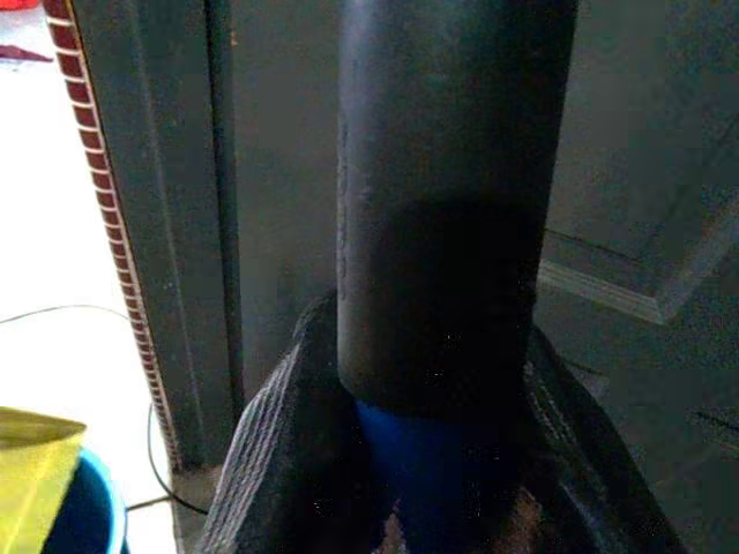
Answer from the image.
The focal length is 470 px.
Question: Please tell me whether the spot at (647, 59) or the spot at (484, 425) is farther from the camera.
Answer: spot at (647, 59)

Question: Where along the depth axis is the spot at (21, 301), counting from the camera (millimetres)? Number only.
Answer: 953

Question: distance from camera to the spot at (650, 60) (millimetres)? Number only.
Answer: 240

Question: Tell me if the spot at (211, 83) is farther away than the spot at (380, 428).
Answer: Yes

Question: Need depth of the spot at (284, 132) from the camera. (in millimetres) Number only.
Answer: 338

